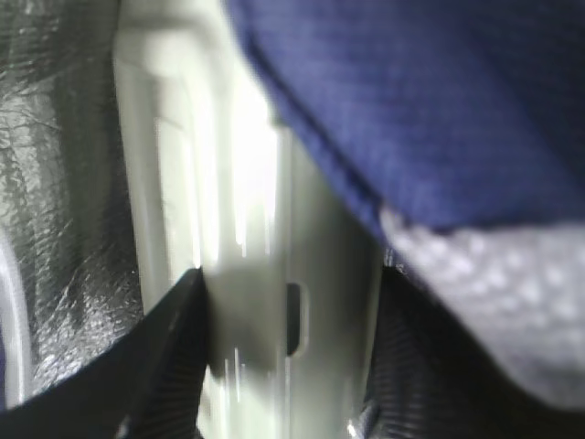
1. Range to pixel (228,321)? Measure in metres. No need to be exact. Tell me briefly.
From the lens, pixel (228,321) is about 0.10 m away.
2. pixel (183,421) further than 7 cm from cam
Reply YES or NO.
YES.
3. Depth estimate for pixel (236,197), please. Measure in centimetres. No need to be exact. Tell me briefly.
Along the camera's viewing axis, pixel (236,197) is 9 cm out.
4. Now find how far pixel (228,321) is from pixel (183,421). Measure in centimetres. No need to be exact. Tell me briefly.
Pixel (183,421) and pixel (228,321) sit about 2 cm from each other.
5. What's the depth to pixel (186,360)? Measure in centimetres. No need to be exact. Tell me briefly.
Pixel (186,360) is at a depth of 10 cm.
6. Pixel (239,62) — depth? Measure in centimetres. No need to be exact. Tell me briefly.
Pixel (239,62) lies at roughly 8 cm from the camera.
